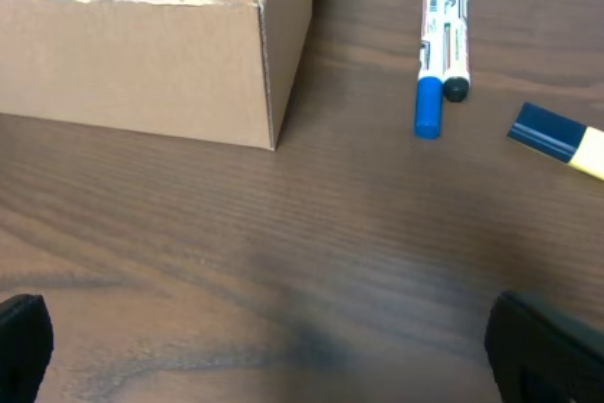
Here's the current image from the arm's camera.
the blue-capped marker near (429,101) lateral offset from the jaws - right 9.5cm
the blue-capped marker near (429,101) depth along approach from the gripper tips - 18.8cm
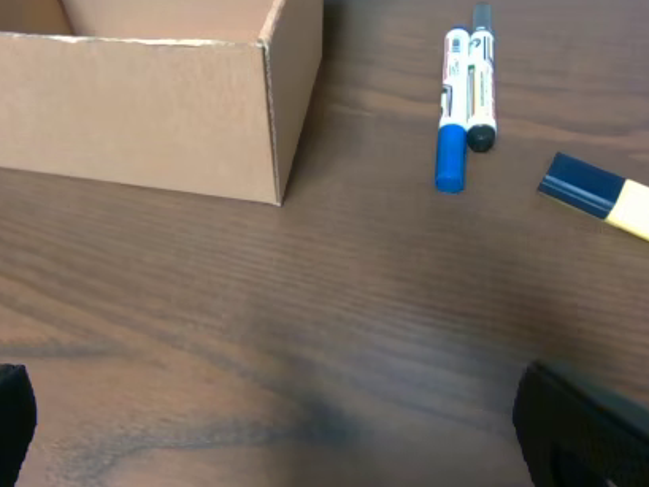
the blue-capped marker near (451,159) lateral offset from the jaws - right 9.4cm
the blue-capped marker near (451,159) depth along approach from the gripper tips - 18.3cm
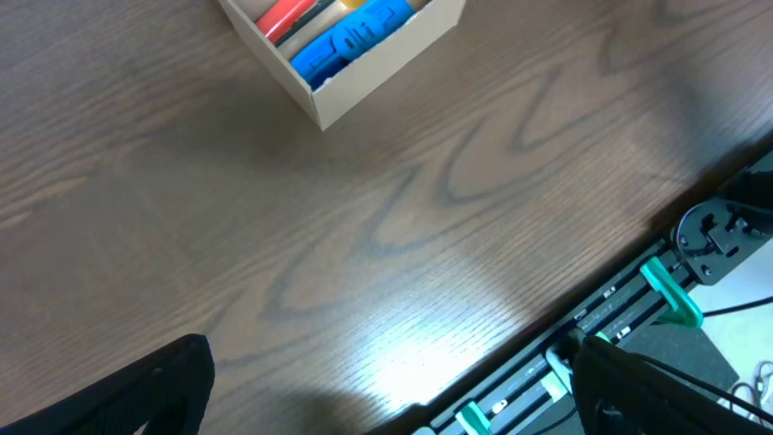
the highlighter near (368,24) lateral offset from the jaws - left 2.1cm
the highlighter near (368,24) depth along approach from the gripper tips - 36.6cm
